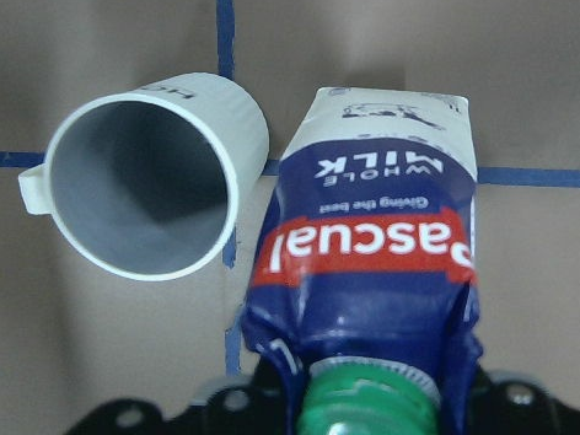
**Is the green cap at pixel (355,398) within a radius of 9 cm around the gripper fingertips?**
Yes.

